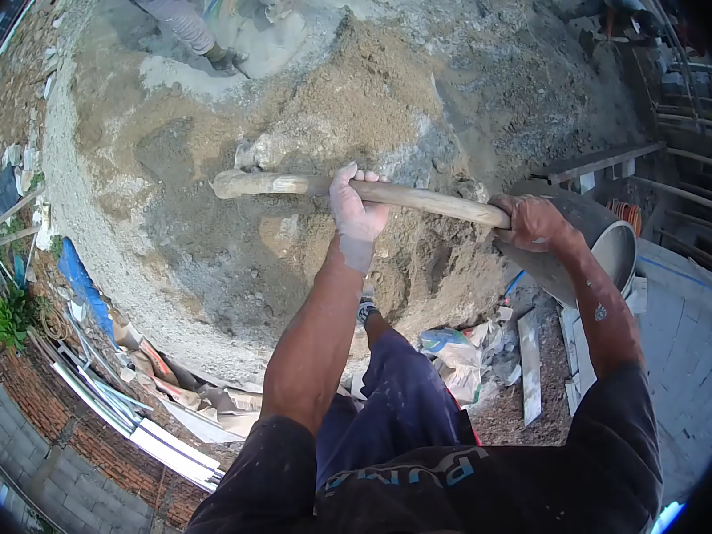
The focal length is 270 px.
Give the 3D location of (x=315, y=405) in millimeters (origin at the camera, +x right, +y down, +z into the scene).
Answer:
(-44, 159, 283)

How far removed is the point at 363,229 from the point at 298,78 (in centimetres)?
64.1

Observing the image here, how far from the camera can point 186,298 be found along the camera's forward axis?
2.656ft

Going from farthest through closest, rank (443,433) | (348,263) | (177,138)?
(177,138) → (443,433) → (348,263)

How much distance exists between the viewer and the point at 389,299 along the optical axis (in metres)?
1.043

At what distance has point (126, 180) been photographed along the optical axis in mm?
679

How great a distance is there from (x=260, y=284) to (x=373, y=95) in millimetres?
737

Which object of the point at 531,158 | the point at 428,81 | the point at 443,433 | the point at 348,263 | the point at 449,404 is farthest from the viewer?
the point at 531,158

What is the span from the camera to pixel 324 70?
2.146 ft

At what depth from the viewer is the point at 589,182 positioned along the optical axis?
48.09 inches

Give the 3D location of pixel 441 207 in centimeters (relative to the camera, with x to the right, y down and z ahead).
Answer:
(12.5, -8.5, 37.7)

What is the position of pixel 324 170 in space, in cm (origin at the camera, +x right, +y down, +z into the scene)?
(-6.9, -21.2, 57.0)

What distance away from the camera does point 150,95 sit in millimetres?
638

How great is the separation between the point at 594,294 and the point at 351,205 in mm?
361

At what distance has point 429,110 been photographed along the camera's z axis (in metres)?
0.813

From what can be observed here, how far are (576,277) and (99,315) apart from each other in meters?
2.486

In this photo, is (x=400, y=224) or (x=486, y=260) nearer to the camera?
(x=400, y=224)

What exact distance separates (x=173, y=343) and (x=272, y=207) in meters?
1.096

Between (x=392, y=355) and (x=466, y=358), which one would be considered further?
(x=466, y=358)

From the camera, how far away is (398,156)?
0.789 m

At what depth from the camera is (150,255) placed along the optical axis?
0.700m

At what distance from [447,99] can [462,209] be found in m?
1.078

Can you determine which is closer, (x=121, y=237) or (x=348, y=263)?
(x=348, y=263)
